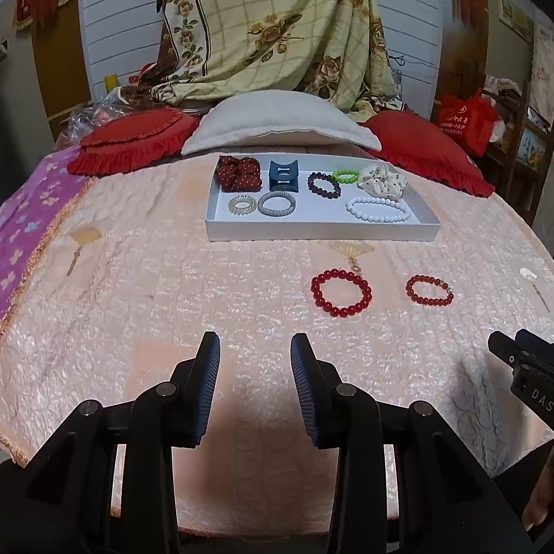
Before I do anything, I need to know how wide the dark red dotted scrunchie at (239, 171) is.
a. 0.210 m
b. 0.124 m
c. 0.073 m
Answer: c
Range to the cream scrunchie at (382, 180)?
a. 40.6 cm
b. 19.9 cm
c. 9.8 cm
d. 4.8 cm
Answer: a
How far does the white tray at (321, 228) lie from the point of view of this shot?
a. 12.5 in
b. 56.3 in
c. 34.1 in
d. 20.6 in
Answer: a
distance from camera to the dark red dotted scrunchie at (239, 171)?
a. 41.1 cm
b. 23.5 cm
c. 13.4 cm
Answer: a
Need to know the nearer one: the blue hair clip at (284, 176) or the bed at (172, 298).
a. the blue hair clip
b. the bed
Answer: b
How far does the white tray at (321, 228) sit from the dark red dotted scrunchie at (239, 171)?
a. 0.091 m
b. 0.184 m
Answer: b
